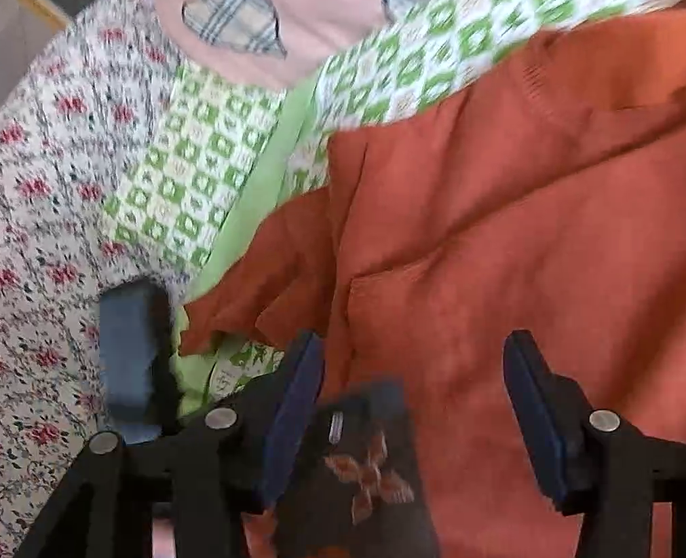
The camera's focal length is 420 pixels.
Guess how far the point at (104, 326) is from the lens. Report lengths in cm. 16.9 centimetres
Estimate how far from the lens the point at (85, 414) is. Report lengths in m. 0.545 metres
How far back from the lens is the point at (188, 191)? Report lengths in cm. 65.8 centimetres
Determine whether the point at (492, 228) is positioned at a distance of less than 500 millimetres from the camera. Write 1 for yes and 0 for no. 1
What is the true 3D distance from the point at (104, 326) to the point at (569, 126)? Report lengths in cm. 27.3 centimetres
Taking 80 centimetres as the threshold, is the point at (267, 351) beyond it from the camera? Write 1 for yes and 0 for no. 0
